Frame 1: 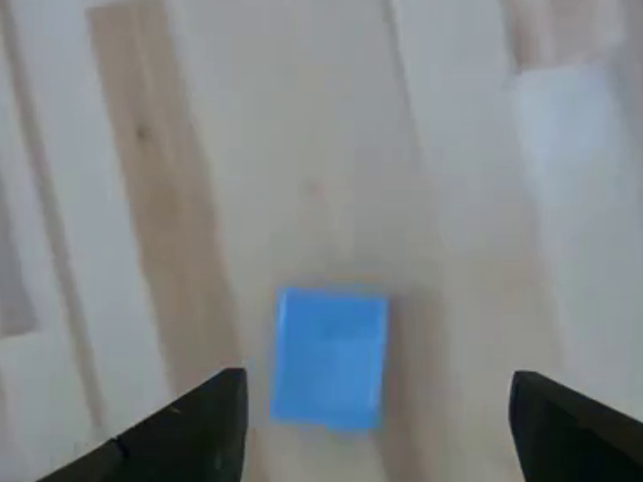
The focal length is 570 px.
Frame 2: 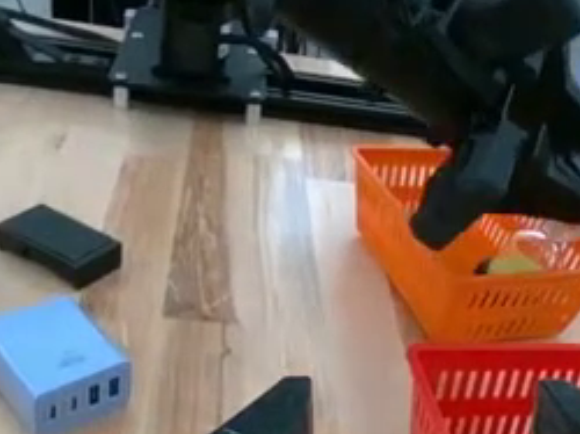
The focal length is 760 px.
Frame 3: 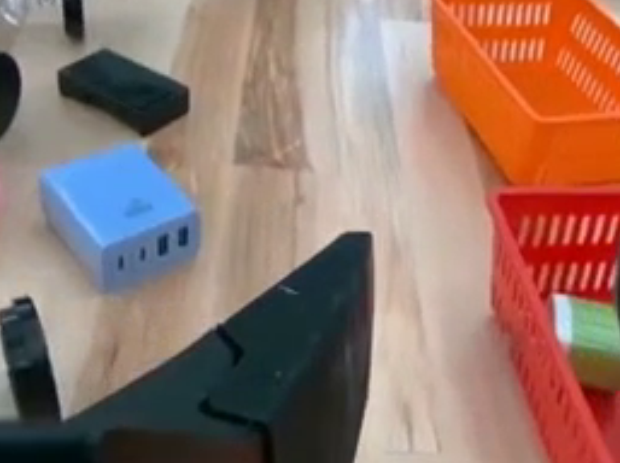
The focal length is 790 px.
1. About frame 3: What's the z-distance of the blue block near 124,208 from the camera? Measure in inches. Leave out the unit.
12.6
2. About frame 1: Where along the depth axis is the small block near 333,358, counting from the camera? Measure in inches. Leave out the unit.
9.0
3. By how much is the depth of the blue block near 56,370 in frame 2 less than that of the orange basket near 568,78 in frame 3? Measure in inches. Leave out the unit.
8.2
